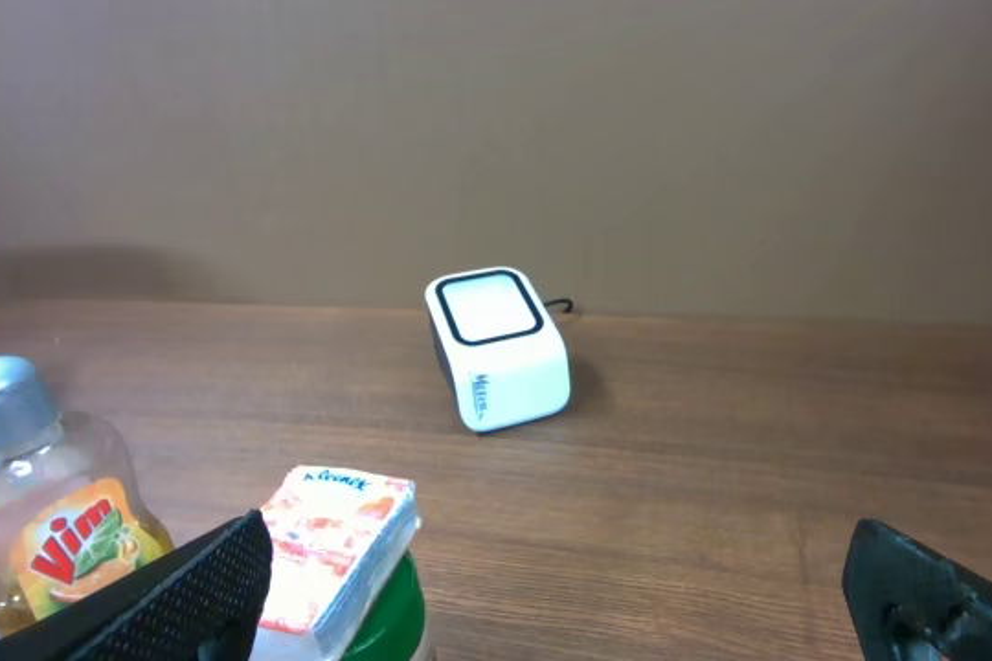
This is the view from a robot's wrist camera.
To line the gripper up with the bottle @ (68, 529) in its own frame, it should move 194 mm left and 98 mm down.
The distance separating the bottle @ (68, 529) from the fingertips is 242 mm.
